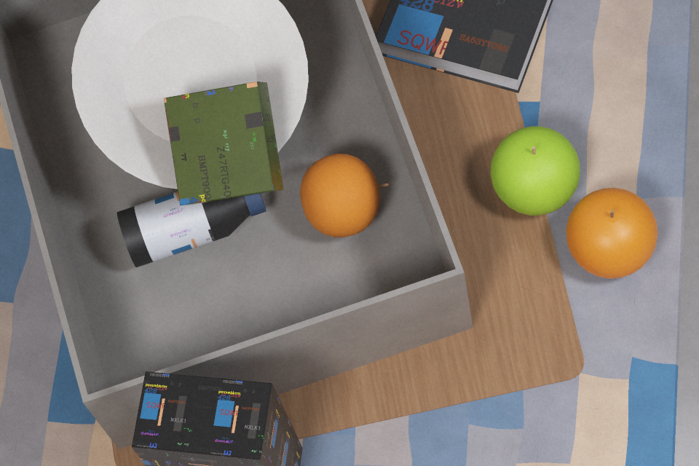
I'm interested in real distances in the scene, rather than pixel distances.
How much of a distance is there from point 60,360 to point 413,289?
32.5 centimetres

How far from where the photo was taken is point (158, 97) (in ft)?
5.136

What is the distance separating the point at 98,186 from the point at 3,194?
0.084 m

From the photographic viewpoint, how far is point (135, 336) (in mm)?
1586

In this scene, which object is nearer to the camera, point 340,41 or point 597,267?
point 597,267

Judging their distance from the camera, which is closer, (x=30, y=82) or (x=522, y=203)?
(x=522, y=203)

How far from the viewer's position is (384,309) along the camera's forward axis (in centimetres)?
146.4

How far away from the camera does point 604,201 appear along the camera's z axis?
59.87 inches

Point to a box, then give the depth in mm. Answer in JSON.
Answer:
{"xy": [223, 143], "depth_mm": 1502}

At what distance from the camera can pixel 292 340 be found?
1462 mm

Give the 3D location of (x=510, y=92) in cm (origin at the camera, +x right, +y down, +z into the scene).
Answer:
(13.6, -11.8, 163.7)

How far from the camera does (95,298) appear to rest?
5.261ft

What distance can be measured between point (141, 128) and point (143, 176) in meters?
0.046

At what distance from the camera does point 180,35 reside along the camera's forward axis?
1575 mm

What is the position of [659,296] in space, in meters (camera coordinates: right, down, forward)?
(0.248, 0.051, 1.553)

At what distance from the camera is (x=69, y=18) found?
1.710m

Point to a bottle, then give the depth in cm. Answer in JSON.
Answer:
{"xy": [181, 224], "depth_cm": 157.1}

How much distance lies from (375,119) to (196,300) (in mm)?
216
